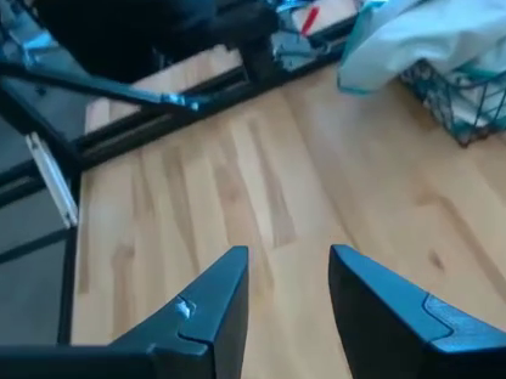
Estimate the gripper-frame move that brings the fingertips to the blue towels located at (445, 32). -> 17.9 centimeters to the right, 7.6 centimeters up and 34.4 centimeters forward in the gripper frame.
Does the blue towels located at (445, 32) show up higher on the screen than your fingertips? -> Yes.
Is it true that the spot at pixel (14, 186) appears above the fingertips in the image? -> Yes.
